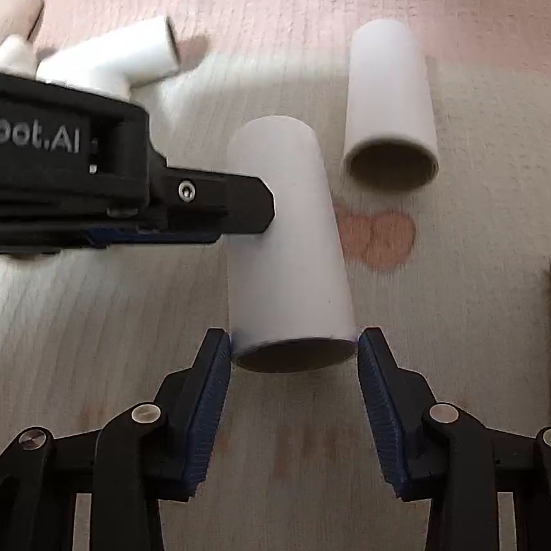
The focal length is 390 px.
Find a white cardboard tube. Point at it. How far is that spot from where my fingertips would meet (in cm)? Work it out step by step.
Where the fingertips would meet: at (291, 341), depth: about 12.9 cm
White cardboard tube: at (289, 295), depth: about 13.3 cm
Ahead = object depth - fingertip depth = 13.3 - 12.9 = 0.4 cm
Right of the fingertips: about -0.1 cm
Down from the fingertips: about -1.5 cm
Total distance = sqrt(ahead^2 + right^2 + down^2) = sqrt(0.4^2 + (-0.1)^2 + (-1.5)^2) = 1.6 cm
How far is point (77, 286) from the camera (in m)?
0.22
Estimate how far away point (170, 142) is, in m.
0.27
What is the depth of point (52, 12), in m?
0.30
